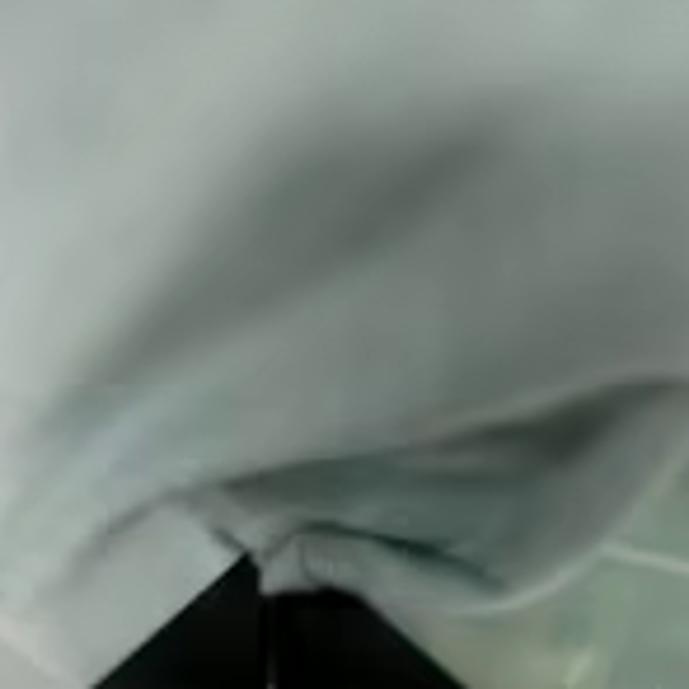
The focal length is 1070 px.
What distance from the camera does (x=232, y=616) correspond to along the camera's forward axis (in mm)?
158

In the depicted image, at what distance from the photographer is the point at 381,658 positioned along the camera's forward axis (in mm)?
144

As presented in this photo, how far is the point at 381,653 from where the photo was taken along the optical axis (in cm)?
14.5

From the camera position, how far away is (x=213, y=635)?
150 mm

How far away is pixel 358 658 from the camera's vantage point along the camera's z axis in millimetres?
144
